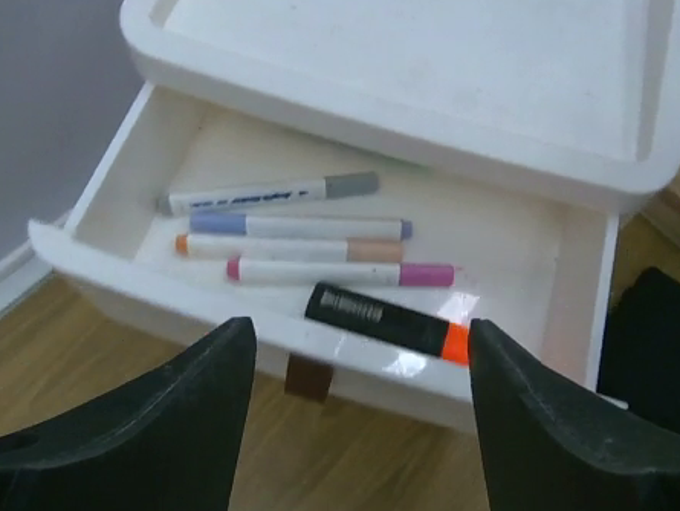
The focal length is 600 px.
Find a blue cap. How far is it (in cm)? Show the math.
Pixel: (210, 222)
Edges: (189, 221), (244, 224)
Span in pixels = sqrt((244 - 189)**2 + (224 - 221)**2) = 55 px
Real span ~ 2.9 cm
Distance = focal length * real span / span in pixels = 600 * 2.9 / 55 = 31.6 cm
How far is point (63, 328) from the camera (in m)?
0.462
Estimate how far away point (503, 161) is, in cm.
27.0
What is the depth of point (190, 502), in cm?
10.0
